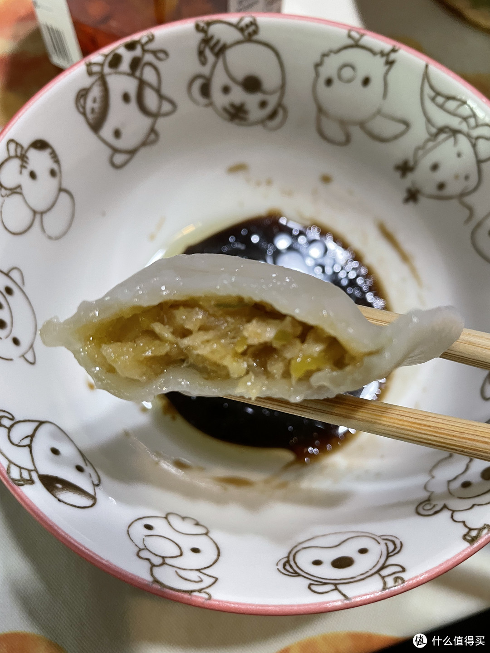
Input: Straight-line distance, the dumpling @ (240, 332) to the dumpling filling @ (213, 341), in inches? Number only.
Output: 0.2
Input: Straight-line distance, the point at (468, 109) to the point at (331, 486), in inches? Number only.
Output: 3.7
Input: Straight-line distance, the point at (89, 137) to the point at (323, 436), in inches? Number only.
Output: 3.7
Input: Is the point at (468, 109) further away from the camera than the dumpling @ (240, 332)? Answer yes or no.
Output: Yes.
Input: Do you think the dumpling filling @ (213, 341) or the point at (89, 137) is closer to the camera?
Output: dumpling filling @ (213, 341)
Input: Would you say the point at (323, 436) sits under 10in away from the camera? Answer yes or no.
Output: Yes.
